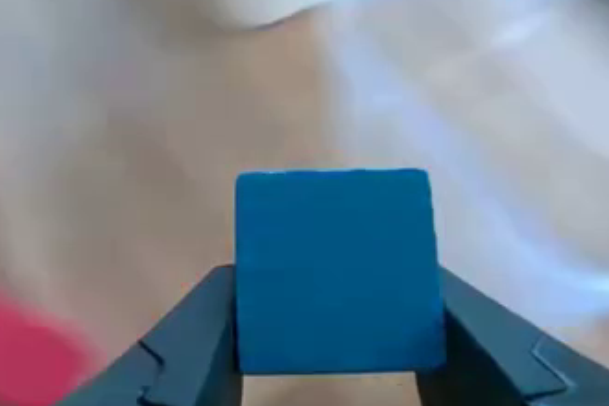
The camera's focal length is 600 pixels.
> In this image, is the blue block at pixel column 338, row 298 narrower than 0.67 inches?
no
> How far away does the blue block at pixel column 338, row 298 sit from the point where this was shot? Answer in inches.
3.4 inches
